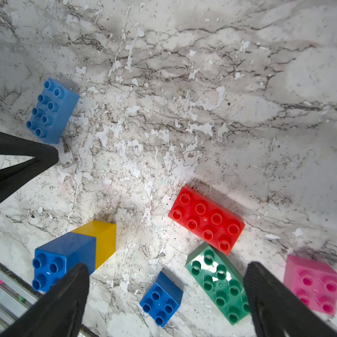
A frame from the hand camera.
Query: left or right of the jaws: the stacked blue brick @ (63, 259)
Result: left
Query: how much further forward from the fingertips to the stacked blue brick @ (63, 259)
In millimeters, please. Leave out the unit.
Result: 38
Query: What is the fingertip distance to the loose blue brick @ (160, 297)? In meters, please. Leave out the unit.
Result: 0.113
